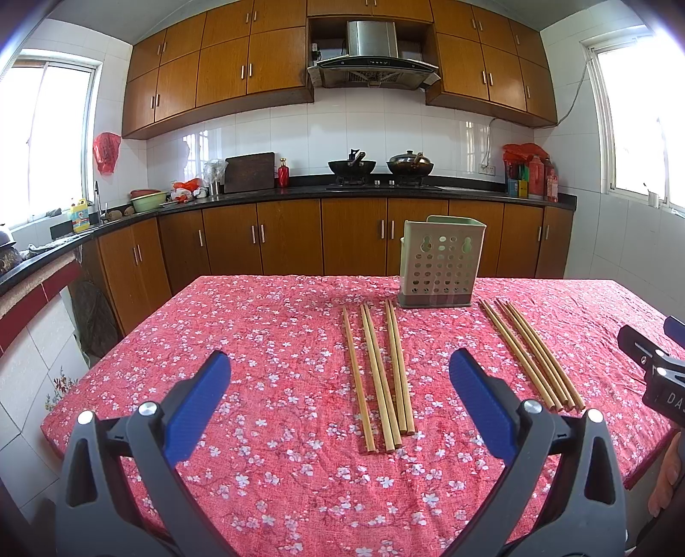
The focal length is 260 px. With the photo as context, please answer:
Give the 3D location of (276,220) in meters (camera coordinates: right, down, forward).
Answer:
(-0.393, -0.361, 1.524)

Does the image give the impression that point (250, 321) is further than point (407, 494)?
Yes

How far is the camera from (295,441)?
0.203 metres

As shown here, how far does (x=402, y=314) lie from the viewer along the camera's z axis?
1.379 ft

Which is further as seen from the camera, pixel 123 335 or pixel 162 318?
pixel 123 335

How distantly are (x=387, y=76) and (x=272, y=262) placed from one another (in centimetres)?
156.1

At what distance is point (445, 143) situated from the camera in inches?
73.35

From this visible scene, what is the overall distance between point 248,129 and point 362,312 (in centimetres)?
208.0

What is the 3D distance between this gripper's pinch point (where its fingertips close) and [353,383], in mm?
167

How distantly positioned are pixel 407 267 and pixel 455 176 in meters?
1.965

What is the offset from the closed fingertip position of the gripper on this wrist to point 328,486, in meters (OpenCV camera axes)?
(-0.010, 0.128, 0.030)

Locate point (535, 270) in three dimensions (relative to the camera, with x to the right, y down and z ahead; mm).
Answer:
(1494, -73, 1631)

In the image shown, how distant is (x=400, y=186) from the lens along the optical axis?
160.6 cm

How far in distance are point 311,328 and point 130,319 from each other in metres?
1.525

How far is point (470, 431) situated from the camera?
0.199 metres

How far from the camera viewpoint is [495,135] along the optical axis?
1802 mm

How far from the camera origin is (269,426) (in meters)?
0.217

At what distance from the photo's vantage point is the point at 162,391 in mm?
239

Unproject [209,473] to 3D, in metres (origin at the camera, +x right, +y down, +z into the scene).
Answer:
(-0.112, 0.164, 0.157)

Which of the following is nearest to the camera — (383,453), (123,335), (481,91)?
(383,453)

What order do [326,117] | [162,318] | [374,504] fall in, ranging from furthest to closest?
1. [326,117]
2. [162,318]
3. [374,504]

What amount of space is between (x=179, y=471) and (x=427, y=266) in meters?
0.427

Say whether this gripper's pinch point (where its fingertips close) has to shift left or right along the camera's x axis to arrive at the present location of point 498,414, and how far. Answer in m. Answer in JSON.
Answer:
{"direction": "right", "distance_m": 0.051}

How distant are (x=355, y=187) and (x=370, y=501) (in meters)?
1.636

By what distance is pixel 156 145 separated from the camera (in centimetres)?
182.3

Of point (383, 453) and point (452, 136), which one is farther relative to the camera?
point (452, 136)

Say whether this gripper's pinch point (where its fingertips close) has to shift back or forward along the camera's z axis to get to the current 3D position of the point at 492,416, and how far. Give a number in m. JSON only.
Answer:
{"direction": "back", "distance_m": 0.062}
